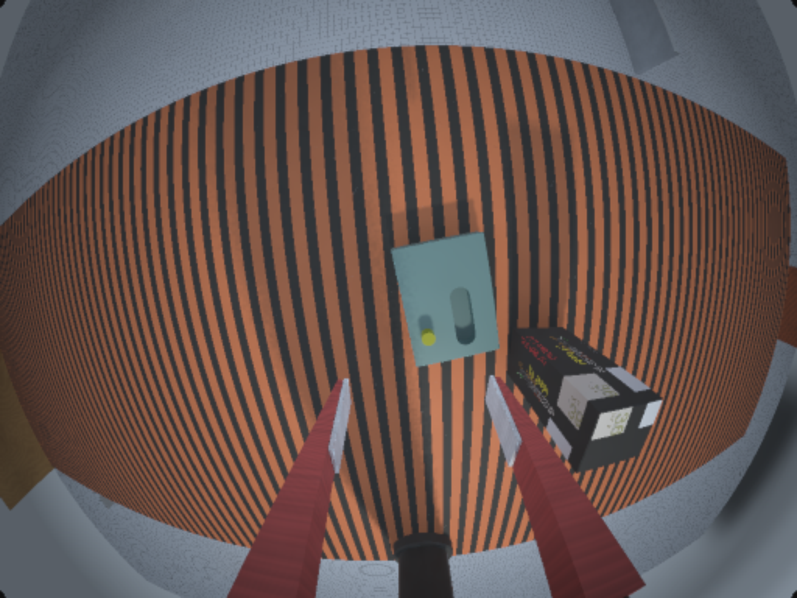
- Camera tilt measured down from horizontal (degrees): 77
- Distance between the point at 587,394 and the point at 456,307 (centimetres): 13.3
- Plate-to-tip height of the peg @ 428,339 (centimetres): 1.1
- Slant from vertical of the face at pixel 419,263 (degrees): 90
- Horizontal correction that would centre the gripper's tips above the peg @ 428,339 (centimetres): 2.3
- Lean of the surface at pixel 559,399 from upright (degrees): 0
